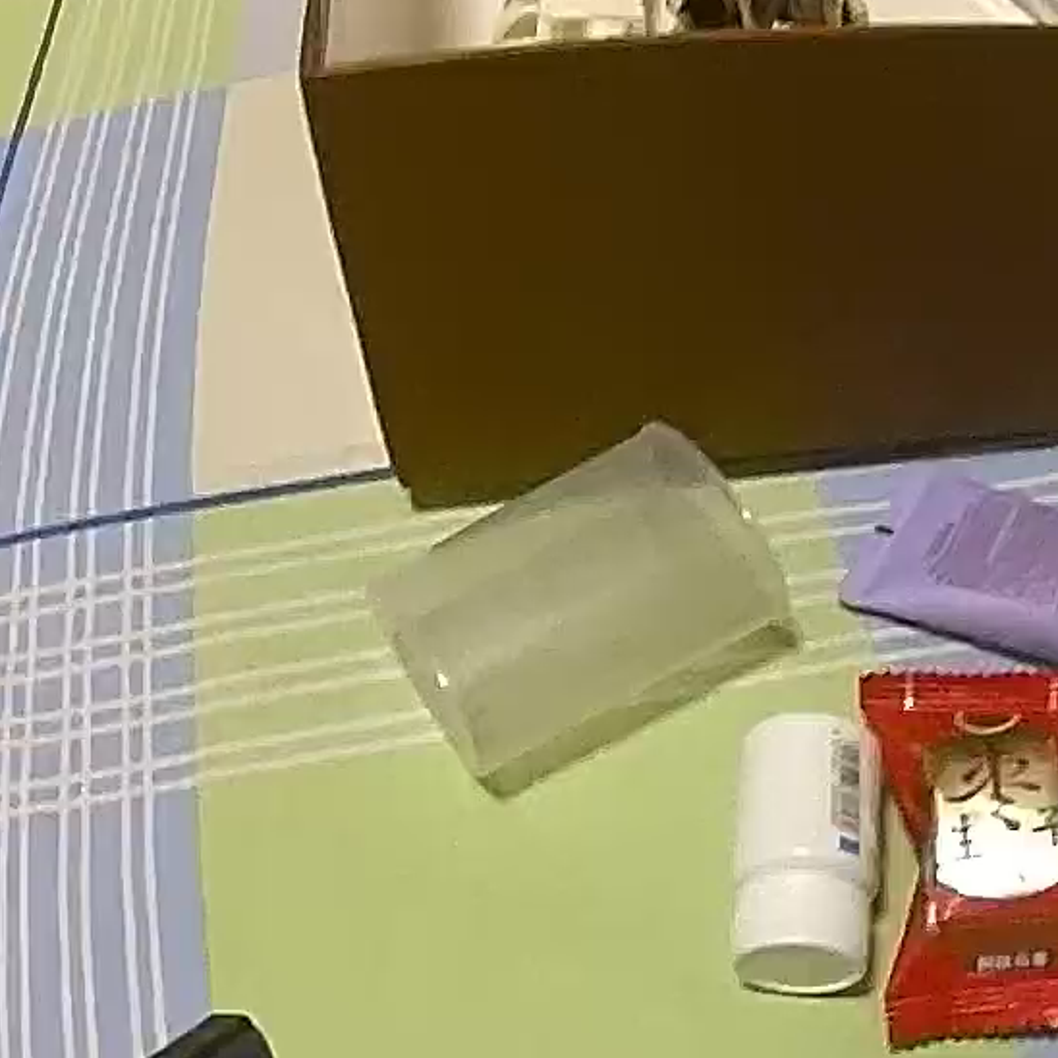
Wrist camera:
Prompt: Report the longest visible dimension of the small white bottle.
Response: 5.0 cm.

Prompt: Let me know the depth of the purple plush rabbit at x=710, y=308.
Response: Not found.

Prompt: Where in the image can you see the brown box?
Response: x=1028, y=271

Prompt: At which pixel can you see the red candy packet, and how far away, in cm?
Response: x=1006, y=856, 24.6 cm

